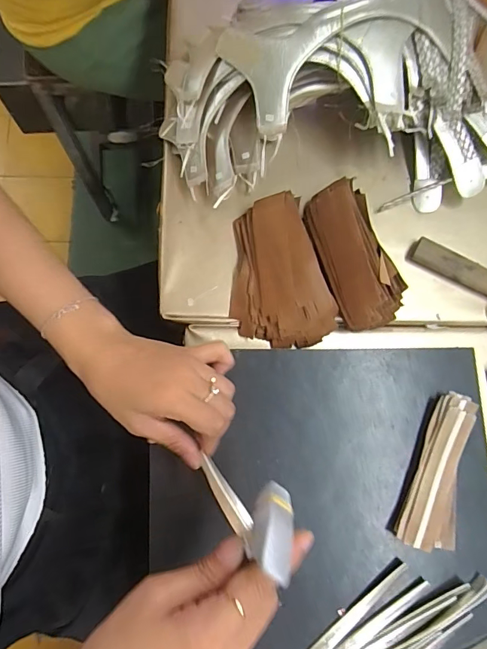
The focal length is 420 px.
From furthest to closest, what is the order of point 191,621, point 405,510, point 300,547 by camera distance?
1. point 405,510
2. point 300,547
3. point 191,621

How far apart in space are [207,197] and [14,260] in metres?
0.182

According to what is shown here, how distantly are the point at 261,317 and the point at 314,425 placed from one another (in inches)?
4.32

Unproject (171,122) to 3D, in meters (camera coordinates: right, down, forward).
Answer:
(-0.072, -0.200, 0.419)

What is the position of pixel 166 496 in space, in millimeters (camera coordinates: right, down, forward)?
(-67, 150, 357)

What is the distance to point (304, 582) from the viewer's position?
1.142 feet

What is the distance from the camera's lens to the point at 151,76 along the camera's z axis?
0.659 meters

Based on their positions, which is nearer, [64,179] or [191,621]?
[191,621]

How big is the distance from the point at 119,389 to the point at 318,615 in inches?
9.88

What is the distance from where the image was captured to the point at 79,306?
0.323 m

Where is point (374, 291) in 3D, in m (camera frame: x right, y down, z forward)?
(0.118, -0.030, 0.378)

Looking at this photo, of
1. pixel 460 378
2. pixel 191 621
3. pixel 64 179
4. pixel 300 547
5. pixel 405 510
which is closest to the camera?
pixel 191 621

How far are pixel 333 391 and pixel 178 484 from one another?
0.535 ft

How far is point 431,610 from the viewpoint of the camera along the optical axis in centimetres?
33.8

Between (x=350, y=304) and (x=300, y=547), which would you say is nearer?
(x=300, y=547)

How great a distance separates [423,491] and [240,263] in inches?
10.31

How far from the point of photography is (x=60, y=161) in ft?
3.898

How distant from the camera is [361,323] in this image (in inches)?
15.72

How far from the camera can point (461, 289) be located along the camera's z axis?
426 millimetres

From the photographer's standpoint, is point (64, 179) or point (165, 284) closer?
point (165, 284)

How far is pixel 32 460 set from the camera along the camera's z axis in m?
0.349

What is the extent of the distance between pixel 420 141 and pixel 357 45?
12.0cm

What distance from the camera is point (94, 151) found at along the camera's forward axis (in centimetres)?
109.8
